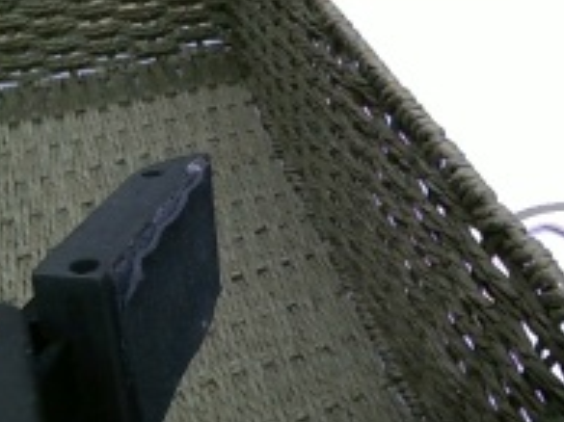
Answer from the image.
<question>What distance separates the woven wall at 423,252 from the camera?
Options: 4.0 inches | 7.6 inches</question>
<answer>7.6 inches</answer>
<question>how far away is point 206,411 from the camera in this shot
Options: 14.6 inches | 9.5 inches</question>
<answer>9.5 inches</answer>
<question>Need depth of point 114,391 from the camera.
Options: 1.6 inches | 3.1 inches</question>
<answer>3.1 inches</answer>
<question>How far into the scene is point 484,117, counting from the camera?
Options: 8.5 inches | 4.9 inches | 2.9 inches | 14.6 inches</question>
<answer>14.6 inches</answer>
<question>How far is point 4,203 from where the picture was taken?
Options: 18.1 inches | 12.9 inches</question>
<answer>12.9 inches</answer>
<question>quick q: point 10,391 under 2 inches from the cam?
Options: No | Yes</question>
<answer>No</answer>
<question>Which one's nearer, point 134,310 or point 513,200?
Options: point 513,200 | point 134,310</question>
<answer>point 134,310</answer>
